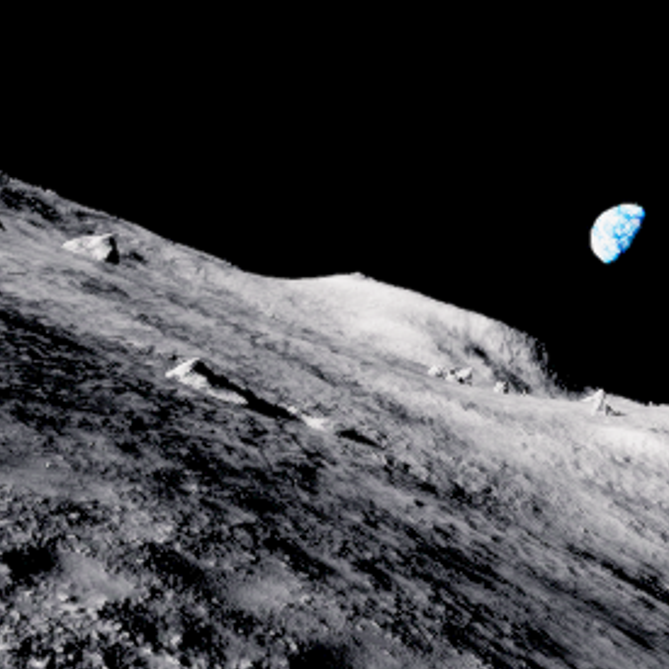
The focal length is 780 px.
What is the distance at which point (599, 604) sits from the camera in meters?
14.6

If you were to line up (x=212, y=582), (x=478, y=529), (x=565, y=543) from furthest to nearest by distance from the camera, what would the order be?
(x=565, y=543) > (x=478, y=529) > (x=212, y=582)

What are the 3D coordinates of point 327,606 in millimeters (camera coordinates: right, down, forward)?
(5, 2156, 6325)

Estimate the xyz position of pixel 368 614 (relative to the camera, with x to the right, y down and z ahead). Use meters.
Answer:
(0.34, 2.30, 6.51)

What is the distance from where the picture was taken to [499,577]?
39.5 ft

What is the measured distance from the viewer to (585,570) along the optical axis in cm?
2179

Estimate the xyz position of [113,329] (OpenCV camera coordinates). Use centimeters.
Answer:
(-1253, -25, 4991)

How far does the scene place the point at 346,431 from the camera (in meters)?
38.1

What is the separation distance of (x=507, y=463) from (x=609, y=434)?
28871 millimetres

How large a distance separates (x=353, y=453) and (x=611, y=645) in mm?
23767

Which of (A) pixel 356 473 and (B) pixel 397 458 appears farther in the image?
(B) pixel 397 458

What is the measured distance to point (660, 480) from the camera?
61.8m

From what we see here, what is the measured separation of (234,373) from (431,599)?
4183 centimetres

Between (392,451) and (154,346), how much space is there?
16836 mm

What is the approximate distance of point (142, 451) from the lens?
1131cm

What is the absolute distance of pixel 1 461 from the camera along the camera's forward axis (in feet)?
25.3

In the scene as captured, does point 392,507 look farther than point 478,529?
No

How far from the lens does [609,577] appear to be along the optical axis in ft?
74.7

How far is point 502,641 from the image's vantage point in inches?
285

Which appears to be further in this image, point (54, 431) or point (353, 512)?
point (353, 512)

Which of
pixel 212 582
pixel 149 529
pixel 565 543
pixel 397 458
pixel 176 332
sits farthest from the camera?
pixel 176 332

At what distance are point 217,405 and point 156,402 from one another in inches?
378

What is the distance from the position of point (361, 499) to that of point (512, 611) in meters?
7.27
